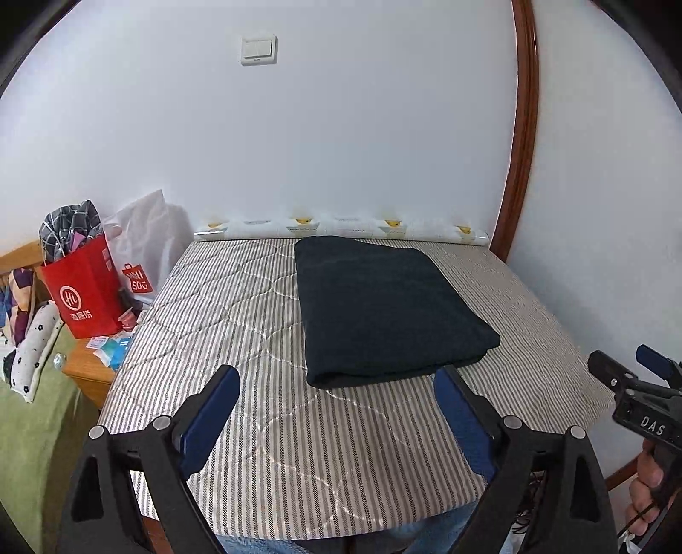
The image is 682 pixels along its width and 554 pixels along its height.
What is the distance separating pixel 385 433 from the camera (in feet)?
0.869

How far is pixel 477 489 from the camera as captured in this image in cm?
19.5

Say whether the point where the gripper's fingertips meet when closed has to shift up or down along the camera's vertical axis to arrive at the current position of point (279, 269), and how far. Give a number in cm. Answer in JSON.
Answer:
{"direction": "up", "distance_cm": 9.2}

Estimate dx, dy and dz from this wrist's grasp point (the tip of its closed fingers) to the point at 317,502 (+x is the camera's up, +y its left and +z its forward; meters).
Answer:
(-0.160, 0.018, 0.060)

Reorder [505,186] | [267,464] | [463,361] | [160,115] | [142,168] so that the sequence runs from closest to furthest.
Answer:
[267,464]
[463,361]
[160,115]
[142,168]
[505,186]

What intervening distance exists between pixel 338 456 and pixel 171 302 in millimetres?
408

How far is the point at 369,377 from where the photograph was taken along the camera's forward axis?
32.3 cm

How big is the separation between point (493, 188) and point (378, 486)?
88.5cm

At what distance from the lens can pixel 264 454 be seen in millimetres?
230

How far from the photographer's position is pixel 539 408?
0.274m

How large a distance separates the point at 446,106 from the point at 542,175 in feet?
1.205

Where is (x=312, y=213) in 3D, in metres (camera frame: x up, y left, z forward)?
(0.227, 0.067, 0.698)

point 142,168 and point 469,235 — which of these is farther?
point 469,235

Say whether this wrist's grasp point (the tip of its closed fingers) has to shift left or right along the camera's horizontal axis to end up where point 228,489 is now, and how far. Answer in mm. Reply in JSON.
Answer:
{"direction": "left", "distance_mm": 106}

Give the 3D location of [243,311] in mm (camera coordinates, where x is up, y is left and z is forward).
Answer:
(-28, 161, 433)

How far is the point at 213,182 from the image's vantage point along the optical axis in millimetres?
607

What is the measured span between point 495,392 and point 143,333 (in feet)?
1.868

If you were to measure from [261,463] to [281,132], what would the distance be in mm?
681

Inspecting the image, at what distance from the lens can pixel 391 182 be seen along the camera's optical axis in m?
0.676

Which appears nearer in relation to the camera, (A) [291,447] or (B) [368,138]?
(A) [291,447]

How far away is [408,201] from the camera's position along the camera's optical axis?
2.337 feet

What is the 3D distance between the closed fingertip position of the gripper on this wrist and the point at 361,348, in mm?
173

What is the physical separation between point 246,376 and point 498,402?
0.348 m

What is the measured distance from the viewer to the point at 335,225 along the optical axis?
2.220ft

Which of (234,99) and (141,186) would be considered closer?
(234,99)

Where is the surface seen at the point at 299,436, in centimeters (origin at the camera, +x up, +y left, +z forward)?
(-15.4, 4.1, 25.6)

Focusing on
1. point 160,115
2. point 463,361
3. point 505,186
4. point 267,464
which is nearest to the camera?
point 267,464
